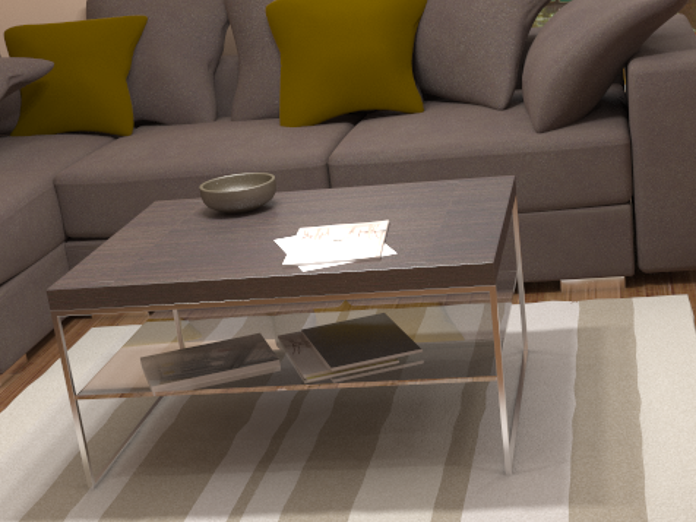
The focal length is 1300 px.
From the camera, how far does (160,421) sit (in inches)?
148

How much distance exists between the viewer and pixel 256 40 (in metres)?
5.22

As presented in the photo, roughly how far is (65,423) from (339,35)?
1.86 meters

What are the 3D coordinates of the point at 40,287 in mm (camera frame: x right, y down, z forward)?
(-1059, 93, 4518)

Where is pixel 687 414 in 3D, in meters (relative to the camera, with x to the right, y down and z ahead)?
(0.90, 0.41, 3.38)

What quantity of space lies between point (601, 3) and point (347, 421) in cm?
176

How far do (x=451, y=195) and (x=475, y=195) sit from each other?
8cm

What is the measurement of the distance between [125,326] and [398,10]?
156 centimetres

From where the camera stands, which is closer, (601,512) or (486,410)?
(601,512)

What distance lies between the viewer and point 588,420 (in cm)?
342

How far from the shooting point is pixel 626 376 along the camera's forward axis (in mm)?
3668

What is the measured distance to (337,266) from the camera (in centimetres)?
313

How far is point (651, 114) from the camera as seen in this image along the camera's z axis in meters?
4.22

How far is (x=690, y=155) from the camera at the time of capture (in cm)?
424

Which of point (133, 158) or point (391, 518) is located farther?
point (133, 158)

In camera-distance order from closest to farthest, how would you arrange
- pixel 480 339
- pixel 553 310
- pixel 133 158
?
pixel 480 339
pixel 553 310
pixel 133 158

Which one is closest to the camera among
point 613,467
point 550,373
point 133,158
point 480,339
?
point 613,467

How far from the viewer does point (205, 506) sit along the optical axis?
3212mm

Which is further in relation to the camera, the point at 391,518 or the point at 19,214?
the point at 19,214

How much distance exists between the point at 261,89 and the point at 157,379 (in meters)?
2.11

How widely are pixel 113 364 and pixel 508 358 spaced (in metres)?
1.19

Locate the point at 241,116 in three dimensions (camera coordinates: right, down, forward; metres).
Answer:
(-0.42, -0.57, 5.23)

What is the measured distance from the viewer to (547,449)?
328cm
